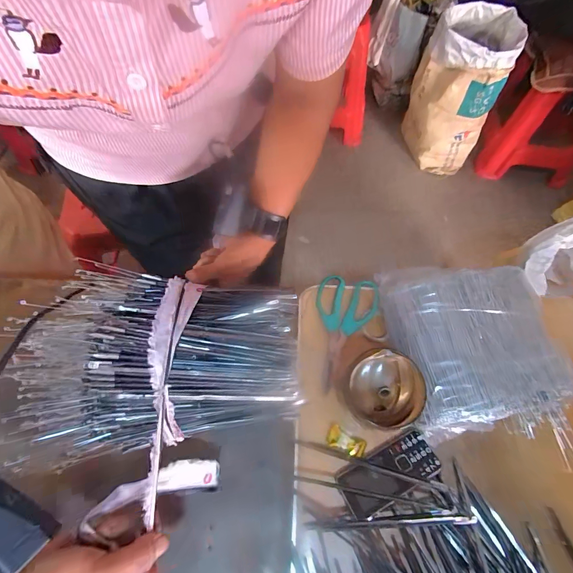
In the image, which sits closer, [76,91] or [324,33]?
[76,91]

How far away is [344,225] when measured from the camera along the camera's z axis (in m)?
1.387

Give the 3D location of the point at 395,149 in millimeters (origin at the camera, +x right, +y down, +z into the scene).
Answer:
(560, -701, 1612)

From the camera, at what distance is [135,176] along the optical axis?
46.4 cm

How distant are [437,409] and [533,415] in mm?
110

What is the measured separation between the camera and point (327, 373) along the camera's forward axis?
0.460m

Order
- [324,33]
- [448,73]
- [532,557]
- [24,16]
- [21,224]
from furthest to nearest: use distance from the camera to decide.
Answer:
[448,73] > [21,224] > [532,557] > [324,33] > [24,16]

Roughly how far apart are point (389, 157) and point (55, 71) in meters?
1.617

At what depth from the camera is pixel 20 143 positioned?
1.497m

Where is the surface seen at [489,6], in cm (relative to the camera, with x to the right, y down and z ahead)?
(73.8, -101.6, 112.5)

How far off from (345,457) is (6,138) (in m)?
1.942

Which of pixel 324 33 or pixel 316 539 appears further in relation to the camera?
pixel 316 539

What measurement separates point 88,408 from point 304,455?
259 millimetres

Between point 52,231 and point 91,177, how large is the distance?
0.734 meters

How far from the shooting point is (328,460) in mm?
407

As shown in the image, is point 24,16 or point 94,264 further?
point 94,264

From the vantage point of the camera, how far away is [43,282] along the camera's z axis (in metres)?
0.529

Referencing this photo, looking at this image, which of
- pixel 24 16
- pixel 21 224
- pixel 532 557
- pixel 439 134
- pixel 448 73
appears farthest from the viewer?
pixel 439 134

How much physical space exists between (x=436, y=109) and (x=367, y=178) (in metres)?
0.380

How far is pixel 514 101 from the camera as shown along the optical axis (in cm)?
126.0

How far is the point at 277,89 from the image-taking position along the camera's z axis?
368 mm

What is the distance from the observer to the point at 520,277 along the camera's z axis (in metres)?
0.455

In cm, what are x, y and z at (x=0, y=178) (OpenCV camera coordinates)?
(-79.8, -30.2, 91.0)
